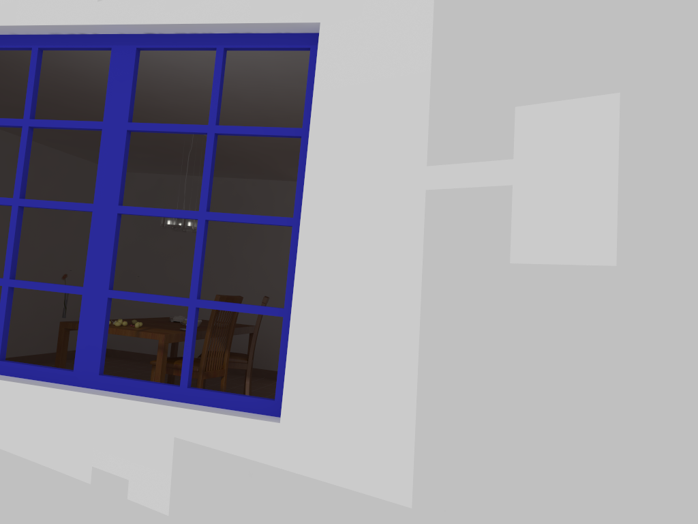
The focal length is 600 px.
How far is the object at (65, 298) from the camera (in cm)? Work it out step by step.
Endpoints: (65, 273), (65, 317)
Actual size ≈ 36.4 cm
Apparent size = 317 - 273 = 44 px
Distance = focal length × actual size / apparent size = 600 × 36.4 / 44 = 496.4 cm
